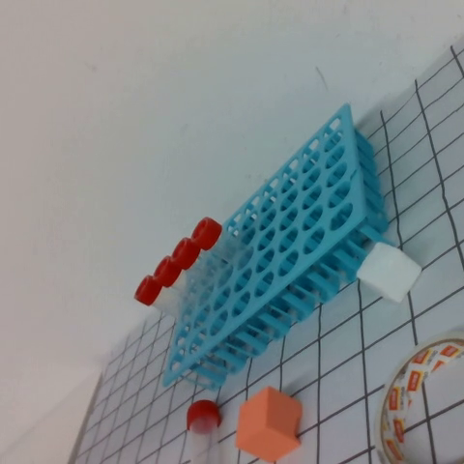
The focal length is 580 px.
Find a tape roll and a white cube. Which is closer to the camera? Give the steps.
Tape roll: pixel (446, 348), depth ≈ 33.7 cm
White cube: pixel (388, 270), depth ≈ 39.9 cm
Compare the depths: 33.7 < 39.9
Closer: tape roll
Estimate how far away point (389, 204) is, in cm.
48.5
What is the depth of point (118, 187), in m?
0.712
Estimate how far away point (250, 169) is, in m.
0.678
